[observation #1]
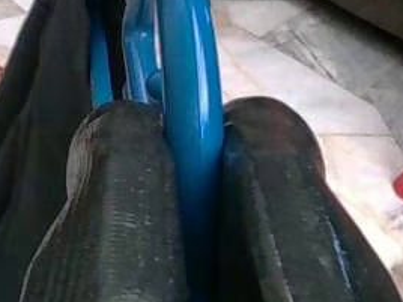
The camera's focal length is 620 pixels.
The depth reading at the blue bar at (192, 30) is 9 cm.
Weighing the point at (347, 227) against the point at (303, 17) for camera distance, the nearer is the point at (347, 227).
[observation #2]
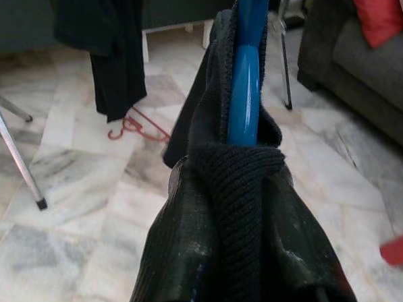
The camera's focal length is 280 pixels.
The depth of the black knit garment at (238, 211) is 6 cm.
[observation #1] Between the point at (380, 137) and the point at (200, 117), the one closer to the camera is the point at (200, 117).
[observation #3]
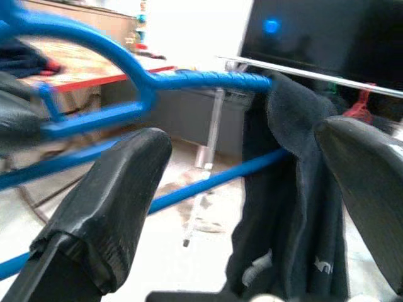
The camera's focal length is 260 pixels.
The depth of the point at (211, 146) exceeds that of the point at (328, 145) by 94 cm.
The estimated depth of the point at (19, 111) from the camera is 9 cm.
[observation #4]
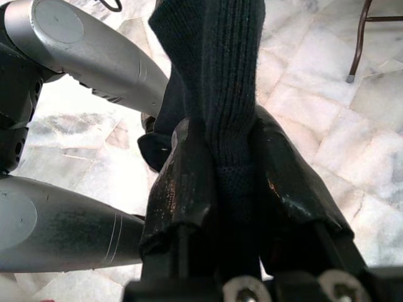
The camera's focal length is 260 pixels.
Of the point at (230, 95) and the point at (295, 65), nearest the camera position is the point at (230, 95).
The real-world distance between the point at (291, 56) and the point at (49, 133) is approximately 100 cm.
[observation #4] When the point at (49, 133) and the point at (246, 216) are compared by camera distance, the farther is the point at (49, 133).
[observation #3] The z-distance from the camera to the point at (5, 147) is 9 cm.
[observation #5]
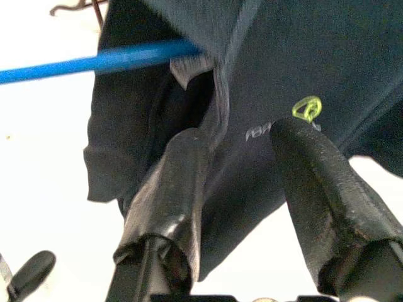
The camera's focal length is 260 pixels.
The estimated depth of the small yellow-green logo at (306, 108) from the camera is 18 cm.
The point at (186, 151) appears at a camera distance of 7 cm.
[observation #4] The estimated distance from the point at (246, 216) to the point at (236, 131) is 2 cm.
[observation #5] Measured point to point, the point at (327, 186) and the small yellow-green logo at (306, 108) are 14 cm apart.
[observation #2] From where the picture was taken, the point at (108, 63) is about 75 cm away.
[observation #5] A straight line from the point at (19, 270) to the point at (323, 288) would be 79 cm long.
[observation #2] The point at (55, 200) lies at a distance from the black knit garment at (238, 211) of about 92 cm.
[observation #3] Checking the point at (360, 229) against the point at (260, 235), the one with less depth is the point at (360, 229).
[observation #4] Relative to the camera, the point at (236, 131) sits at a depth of 7 cm.
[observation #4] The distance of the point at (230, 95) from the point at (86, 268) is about 33 cm.
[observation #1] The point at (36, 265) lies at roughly 6 cm from the camera.
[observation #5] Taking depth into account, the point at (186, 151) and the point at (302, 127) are 4 cm apart.
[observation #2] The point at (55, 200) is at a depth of 84 cm.
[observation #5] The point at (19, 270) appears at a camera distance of 62 cm.
